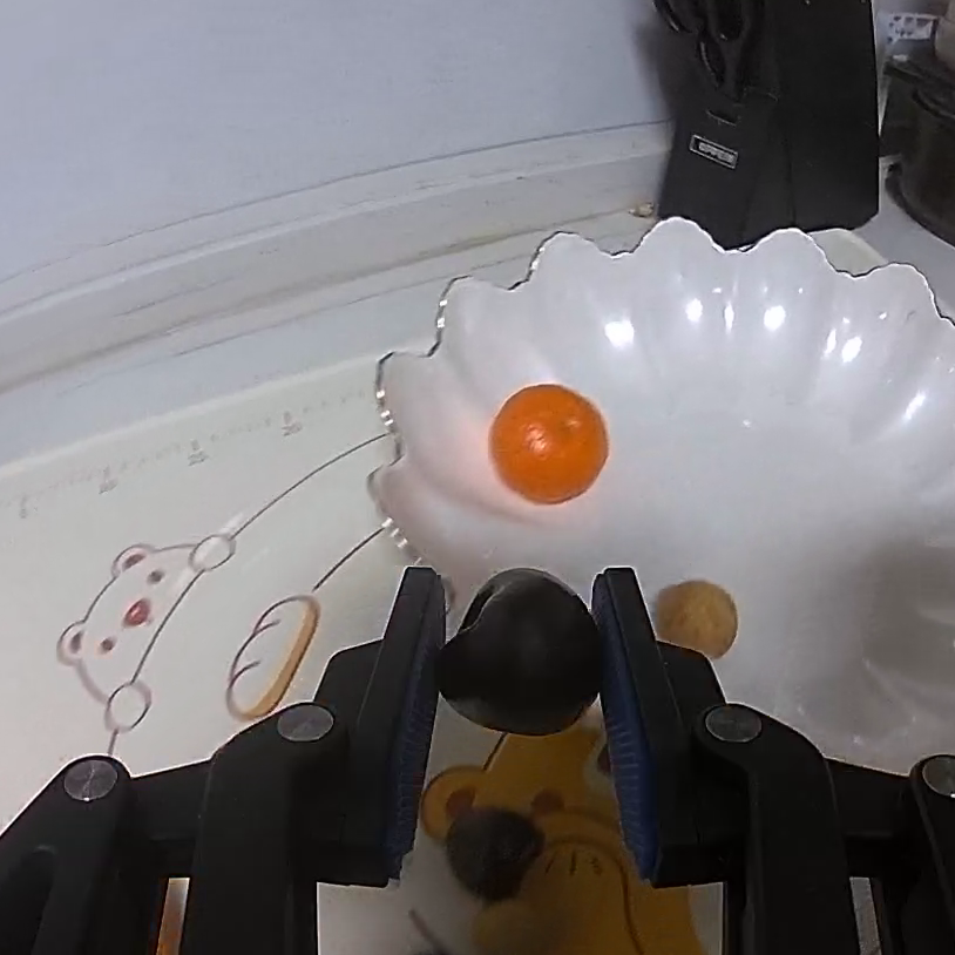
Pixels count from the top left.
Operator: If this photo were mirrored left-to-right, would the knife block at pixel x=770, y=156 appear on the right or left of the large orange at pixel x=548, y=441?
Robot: left
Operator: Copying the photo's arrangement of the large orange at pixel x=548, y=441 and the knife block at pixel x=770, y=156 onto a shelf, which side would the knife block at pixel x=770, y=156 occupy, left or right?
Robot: right
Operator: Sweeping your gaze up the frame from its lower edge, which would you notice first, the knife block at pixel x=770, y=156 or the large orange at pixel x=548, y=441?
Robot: the large orange
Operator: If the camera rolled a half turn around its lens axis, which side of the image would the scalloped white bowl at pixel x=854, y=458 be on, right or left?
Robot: left
